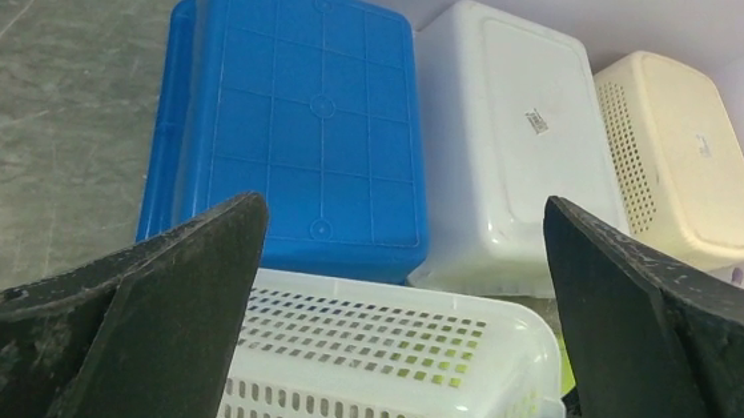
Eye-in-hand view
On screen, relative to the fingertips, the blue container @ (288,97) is higher.
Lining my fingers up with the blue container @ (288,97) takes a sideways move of 149 mm left.
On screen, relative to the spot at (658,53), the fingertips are lower.
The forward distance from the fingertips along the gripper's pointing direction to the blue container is 306 mm.
